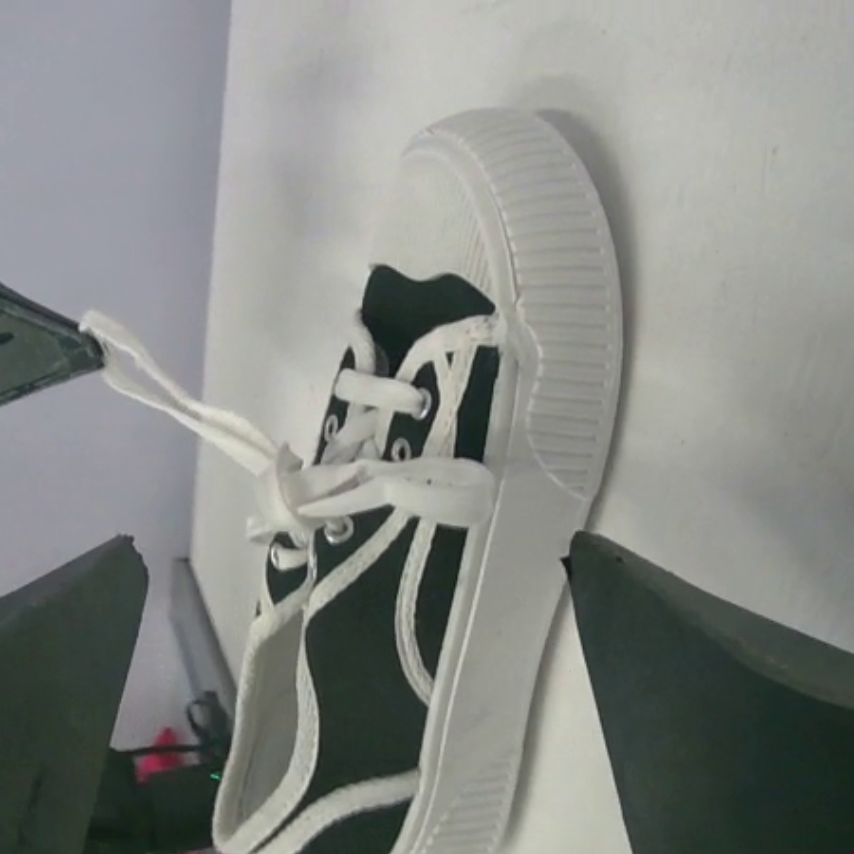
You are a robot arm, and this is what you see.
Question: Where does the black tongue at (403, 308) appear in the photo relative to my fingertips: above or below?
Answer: Above

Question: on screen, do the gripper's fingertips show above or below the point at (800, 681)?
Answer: Above

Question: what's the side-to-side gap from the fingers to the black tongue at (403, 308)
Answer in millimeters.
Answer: Right: 13 mm

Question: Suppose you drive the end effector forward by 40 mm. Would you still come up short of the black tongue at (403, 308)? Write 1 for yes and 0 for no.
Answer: 1

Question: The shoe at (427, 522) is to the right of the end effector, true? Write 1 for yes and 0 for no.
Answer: 1

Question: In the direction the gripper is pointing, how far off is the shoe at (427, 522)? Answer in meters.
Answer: ~0.032 m

